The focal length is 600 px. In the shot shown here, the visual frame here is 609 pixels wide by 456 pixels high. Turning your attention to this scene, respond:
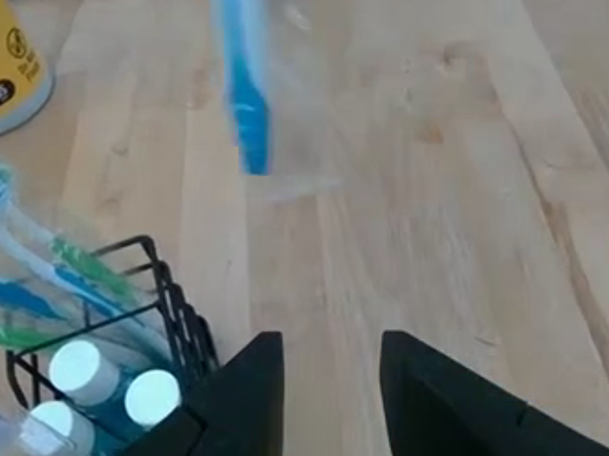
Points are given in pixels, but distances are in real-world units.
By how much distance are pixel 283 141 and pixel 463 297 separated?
176mm

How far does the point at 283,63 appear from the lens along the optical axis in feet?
1.62

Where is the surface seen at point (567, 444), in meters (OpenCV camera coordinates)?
(0.029, 0.024, 0.066)

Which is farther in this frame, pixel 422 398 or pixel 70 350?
pixel 70 350

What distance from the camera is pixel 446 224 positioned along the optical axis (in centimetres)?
38.0

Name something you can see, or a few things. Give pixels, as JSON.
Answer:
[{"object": "black wire-mesh caddy", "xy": [162, 306]}]

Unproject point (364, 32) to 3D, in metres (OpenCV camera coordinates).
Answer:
(0.049, -0.164, 0.506)

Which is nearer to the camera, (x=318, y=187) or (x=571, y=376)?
(x=571, y=376)

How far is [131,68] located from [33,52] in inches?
3.16

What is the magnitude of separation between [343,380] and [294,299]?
6.0 cm

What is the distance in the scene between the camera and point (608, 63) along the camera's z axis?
0.45 metres

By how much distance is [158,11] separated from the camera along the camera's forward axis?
56.7 cm

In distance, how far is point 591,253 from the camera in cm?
35.5

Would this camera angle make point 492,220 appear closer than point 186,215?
Yes

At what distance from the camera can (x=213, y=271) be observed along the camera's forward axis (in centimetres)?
38.1

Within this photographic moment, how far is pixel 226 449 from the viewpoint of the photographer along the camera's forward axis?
0.06 meters

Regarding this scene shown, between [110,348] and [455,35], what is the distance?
37.3 centimetres

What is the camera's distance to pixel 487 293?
0.35 metres
